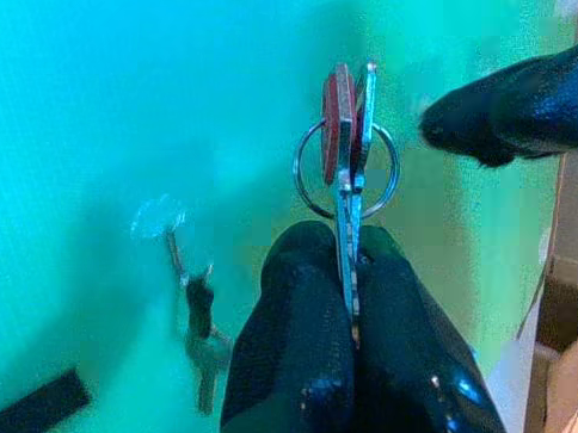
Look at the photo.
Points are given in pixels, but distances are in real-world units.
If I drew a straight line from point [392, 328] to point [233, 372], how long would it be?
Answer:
Straight line: 2.2 cm.
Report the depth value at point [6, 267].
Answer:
It's 12.8 cm away.
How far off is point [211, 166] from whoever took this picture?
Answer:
It's 16.6 cm away.
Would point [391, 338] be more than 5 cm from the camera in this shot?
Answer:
Yep.
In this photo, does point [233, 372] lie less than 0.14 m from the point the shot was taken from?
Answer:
Yep.
